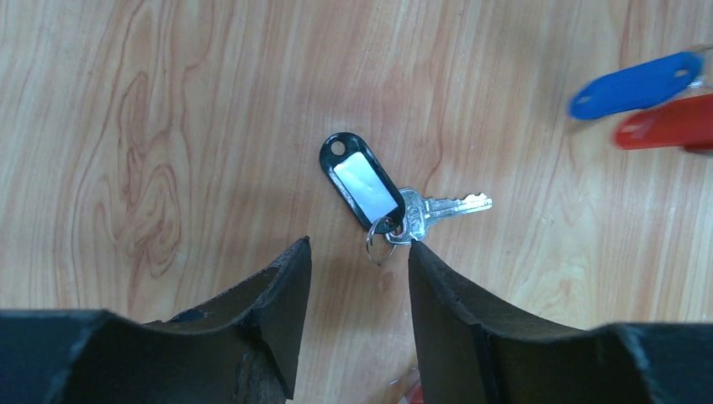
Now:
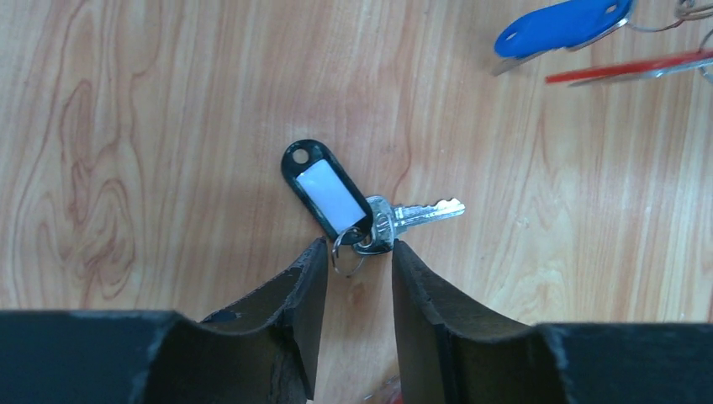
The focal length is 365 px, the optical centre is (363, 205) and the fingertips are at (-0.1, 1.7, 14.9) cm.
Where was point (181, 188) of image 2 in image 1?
[225, 175]
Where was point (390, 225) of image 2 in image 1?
[421, 216]
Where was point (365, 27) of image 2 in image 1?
[402, 27]
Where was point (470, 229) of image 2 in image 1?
[496, 223]
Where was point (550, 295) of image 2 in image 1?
[572, 290]
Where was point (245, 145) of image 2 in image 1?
[286, 136]
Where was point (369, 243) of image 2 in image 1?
[400, 233]
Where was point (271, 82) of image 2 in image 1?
[313, 77]
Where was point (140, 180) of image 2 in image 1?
[188, 166]
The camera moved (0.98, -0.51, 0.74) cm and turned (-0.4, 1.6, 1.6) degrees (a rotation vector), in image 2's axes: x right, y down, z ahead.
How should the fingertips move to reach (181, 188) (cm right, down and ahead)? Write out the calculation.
Same point in image 1: (225, 175)
Lens distortion: small
With the camera's turn undone = (225, 175) rotated by (0.4, -1.6, -1.6) degrees = (212, 176)
Disparity in x = 212 - 181 = 31 px
Pixels from centre = 212 - 363 = -151 px
Depth = (focal length · move right - pixels from centre · move ahead) / disparity = (365 · 0.98 - (-151) · 0.74) / 31 = (357.7 - (-111.74)) / 31 = 469.44 / 31 = 15.1 cm
Right of the camera = (x - centre x) · depth / focal length = (181 - 363) · 15.1 / 365 = -7.5 cm
Down from the camera = (y - centre y) · depth / focal length = (188 - 205) · 15.1 / 365 = -0.7 cm
Offset = (right, down, depth) - fingertips = (-7.5, -0.7, 15.1) - (-0.1, 1.7, 14.9) = (-7.4, -2.4, 0.2) cm
Is that point where the fingertips would close? no
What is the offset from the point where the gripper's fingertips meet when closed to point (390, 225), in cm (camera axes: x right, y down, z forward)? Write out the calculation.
Same point in image 1: (421, 216)
Lens distortion: small
With the camera's turn undone = (421, 216) rotated by (0.4, -1.6, -1.6) degrees = (411, 212)
Disparity in x = 411 - 390 = 21 px
Pixels from centre = 411 - 363 = 48 px
Depth = (focal length · move right - pixels from centre · move ahead) / disparity = (365 · 0.98 - 48 · 0.74) / 21 = (357.7 - 35.52) / 21 = 322.18 / 21 = 15.3 cm
Right of the camera = (x - centre x) · depth / focal length = (390 - 363) · 15.3 / 365 = 1.1 cm
Down from the camera = (y - centre y) · depth / focal length = (225 - 205) · 15.3 / 365 = 0.8 cm
Offset = (right, down, depth) - fingertips = (1.1, 0.8, 15.3) - (-0.1, 1.7, 14.9) = (1.2, -0.9, 0.4) cm
Is that point where the fingertips would close? maybe
